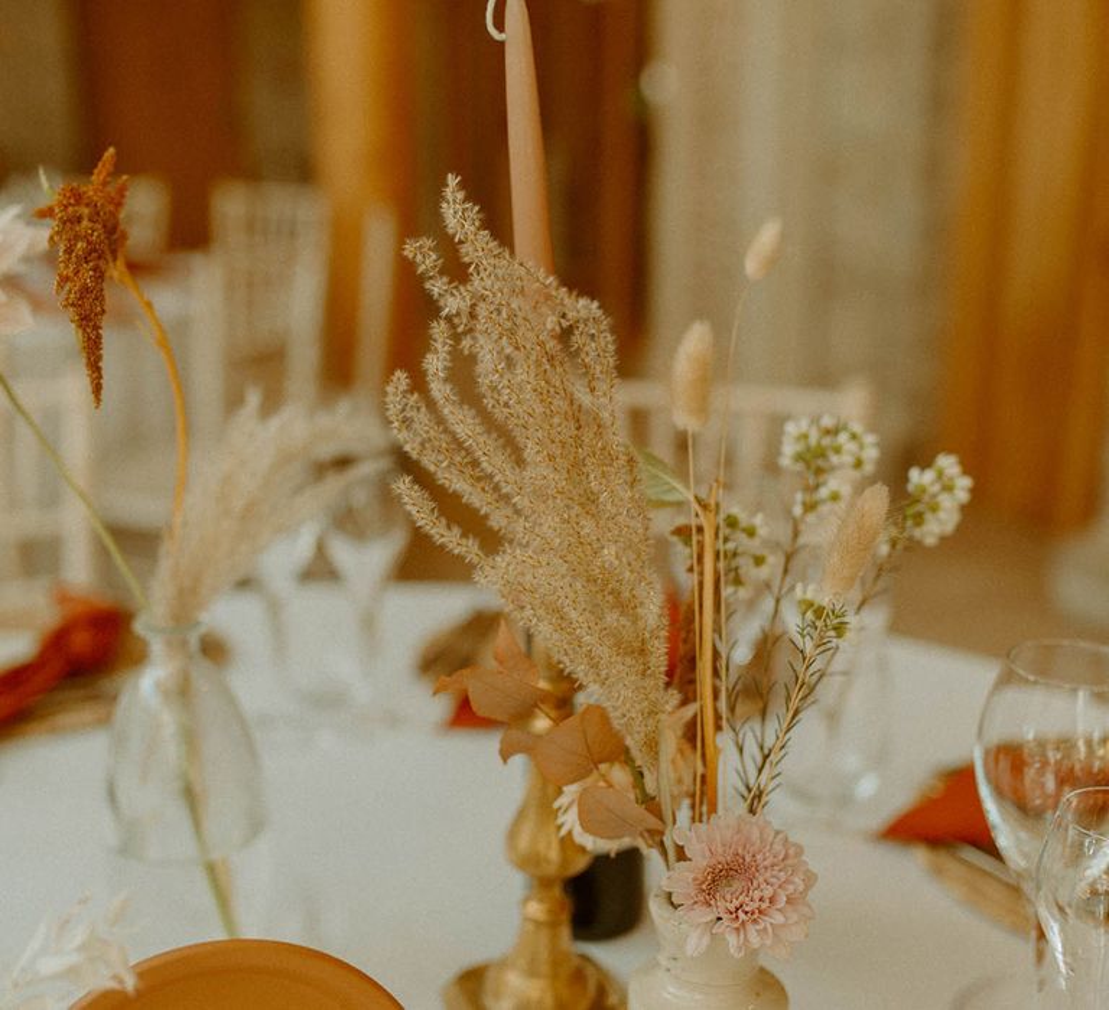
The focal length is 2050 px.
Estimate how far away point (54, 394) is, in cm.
171.3
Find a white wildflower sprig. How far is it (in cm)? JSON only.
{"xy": [922, 517], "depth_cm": 95.9}
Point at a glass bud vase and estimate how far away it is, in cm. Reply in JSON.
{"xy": [184, 776], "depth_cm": 110.9}
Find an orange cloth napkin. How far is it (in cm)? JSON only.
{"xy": [946, 814], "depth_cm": 116.8}
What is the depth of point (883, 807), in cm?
122.3
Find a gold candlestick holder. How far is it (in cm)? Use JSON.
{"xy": [542, 914], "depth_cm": 99.3}
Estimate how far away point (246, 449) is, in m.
1.075
